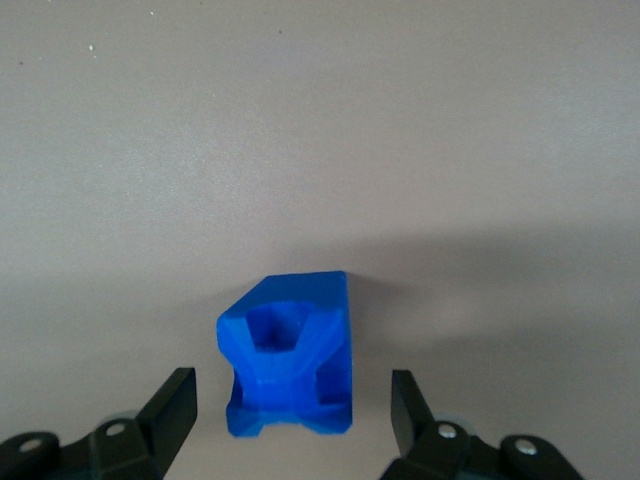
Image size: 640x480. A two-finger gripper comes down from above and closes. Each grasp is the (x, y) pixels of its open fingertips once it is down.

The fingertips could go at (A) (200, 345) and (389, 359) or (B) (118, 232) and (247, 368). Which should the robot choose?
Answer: A

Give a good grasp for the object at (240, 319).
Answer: [[208, 345], [380, 347]]

